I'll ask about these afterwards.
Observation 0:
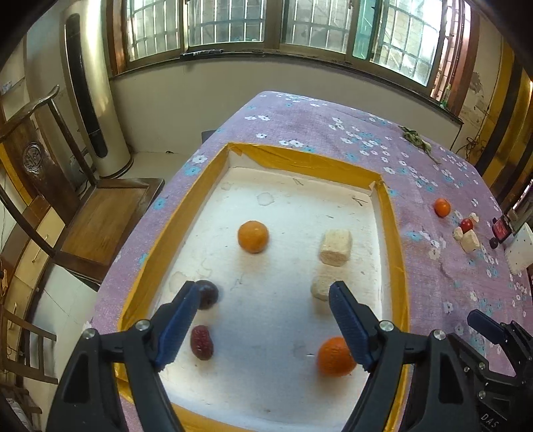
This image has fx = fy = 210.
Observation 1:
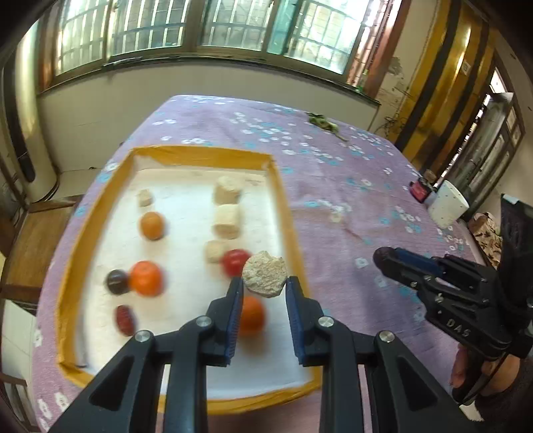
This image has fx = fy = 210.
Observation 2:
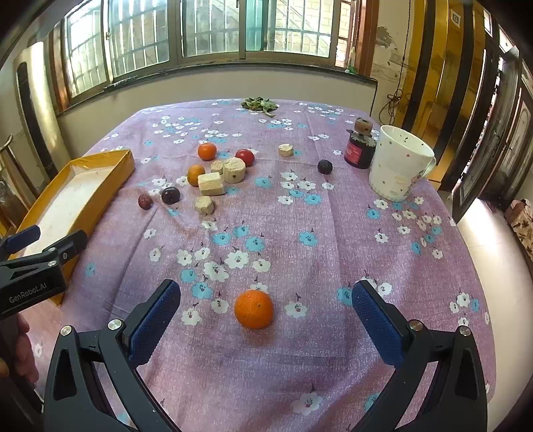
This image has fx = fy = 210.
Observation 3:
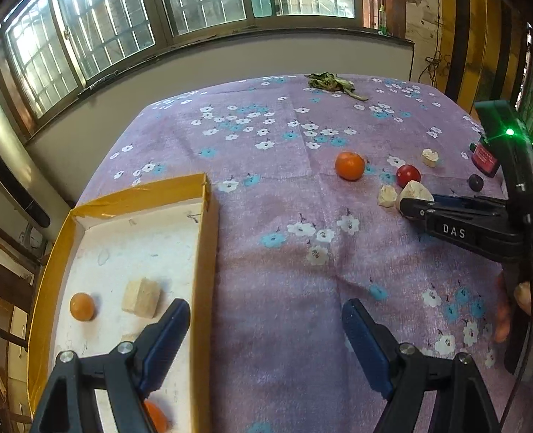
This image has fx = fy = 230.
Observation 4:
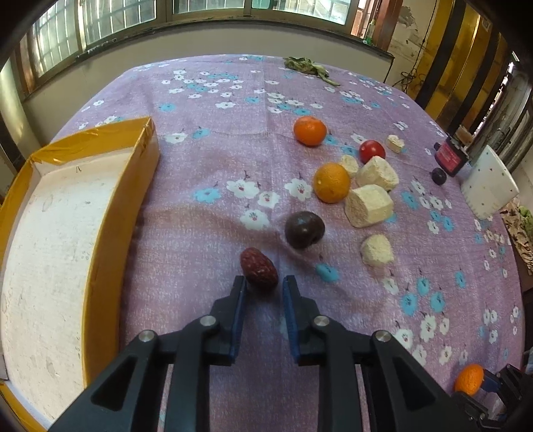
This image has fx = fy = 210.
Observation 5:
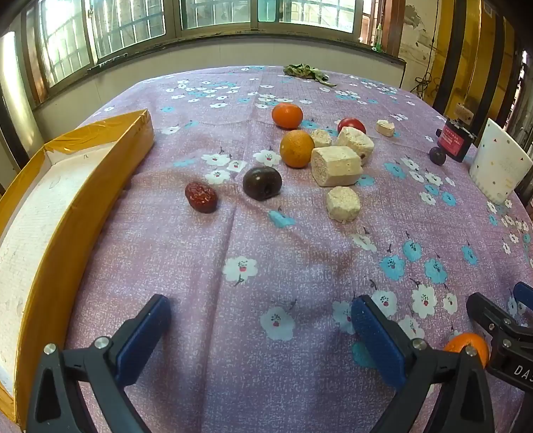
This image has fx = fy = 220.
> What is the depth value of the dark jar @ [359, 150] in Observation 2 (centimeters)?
33.5 cm
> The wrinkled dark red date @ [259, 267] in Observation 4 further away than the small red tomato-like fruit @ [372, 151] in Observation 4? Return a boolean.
False
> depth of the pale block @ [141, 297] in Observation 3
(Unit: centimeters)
16.2 cm
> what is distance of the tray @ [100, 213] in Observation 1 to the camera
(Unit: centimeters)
18.8 cm
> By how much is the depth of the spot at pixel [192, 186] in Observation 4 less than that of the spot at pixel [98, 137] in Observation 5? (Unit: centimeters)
5.2 cm
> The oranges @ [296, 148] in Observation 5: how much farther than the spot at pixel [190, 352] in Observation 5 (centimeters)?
8.1 cm
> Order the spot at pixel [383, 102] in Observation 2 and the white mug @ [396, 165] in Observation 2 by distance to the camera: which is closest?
The white mug @ [396, 165] in Observation 2
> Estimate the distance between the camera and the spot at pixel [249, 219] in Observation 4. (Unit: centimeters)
14.5 cm
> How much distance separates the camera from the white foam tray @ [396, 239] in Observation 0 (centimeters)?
18.8 cm
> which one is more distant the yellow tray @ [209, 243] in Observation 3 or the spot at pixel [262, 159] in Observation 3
The spot at pixel [262, 159] in Observation 3
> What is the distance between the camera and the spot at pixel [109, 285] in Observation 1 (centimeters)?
15.2 cm
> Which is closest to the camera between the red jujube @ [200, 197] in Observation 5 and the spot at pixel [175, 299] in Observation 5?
The spot at pixel [175, 299] in Observation 5
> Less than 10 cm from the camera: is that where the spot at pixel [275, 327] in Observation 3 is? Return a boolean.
False
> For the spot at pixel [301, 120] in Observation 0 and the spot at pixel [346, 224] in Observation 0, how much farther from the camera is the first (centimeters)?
17.5 cm
